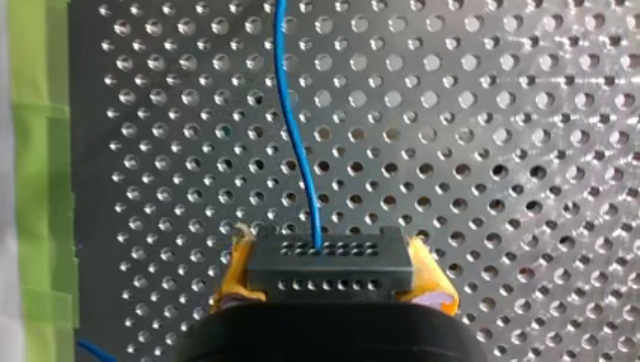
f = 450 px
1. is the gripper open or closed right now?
it's hard to tell for sure, but it looks closed around the dark block with holes in it.
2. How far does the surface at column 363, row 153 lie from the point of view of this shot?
About 26 centimeters.
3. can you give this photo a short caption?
gripper over a perforated metal sheet
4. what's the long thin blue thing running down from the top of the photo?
it looks like a blue cable or wire.
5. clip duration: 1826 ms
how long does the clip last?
the clip lasts 1826 ms.
